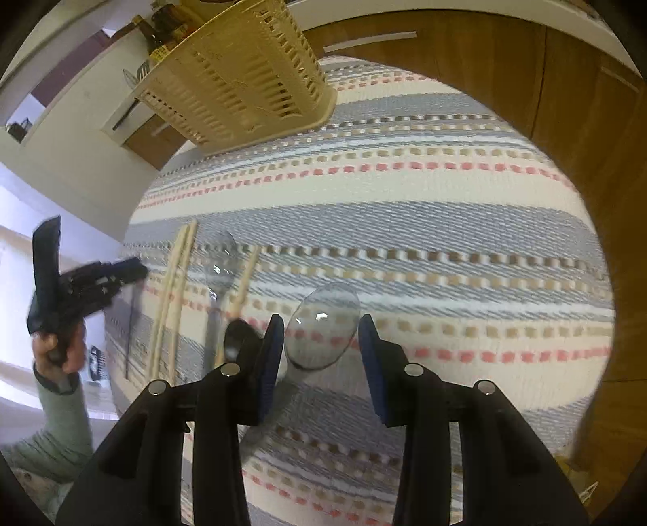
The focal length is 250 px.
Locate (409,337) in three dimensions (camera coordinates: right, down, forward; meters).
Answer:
(0.048, 0.041, 0.129)

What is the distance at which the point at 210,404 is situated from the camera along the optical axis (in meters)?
0.060

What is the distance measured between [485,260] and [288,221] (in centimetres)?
14.2

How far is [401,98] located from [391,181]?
0.339 ft

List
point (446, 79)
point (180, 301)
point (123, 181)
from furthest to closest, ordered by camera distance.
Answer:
point (123, 181), point (446, 79), point (180, 301)

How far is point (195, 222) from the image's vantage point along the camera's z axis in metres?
0.238

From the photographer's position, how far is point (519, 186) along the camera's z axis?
125mm

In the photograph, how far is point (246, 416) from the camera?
65 millimetres

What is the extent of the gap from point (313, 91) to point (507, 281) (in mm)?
215

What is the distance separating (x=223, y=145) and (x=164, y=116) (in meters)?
0.087

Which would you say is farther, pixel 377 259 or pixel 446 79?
pixel 446 79

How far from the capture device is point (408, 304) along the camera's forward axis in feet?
0.443

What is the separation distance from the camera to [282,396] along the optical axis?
0.145 m

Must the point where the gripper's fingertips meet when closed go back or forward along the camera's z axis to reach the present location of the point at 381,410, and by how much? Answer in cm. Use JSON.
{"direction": "back", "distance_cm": 6.0}

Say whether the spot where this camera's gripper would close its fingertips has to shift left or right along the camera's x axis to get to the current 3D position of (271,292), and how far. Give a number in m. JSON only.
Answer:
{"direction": "left", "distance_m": 0.037}

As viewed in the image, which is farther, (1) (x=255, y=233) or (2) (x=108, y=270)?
(2) (x=108, y=270)

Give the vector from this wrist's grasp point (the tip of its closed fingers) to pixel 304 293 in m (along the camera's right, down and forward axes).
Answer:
(-0.013, -0.017, 0.034)

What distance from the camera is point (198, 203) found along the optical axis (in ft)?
0.833

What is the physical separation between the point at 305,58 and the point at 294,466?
0.317 meters

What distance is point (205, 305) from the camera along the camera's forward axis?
19.7 cm

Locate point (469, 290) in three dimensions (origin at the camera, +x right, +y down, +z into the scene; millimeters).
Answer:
(83, 15, 123)

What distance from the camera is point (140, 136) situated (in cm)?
46.7

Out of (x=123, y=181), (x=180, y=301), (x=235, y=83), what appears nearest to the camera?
(x=235, y=83)

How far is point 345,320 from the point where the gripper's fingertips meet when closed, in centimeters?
2.2

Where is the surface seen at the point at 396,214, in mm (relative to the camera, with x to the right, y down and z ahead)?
(49, -32, 156)

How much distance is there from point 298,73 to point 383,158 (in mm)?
106

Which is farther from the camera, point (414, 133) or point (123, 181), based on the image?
point (123, 181)
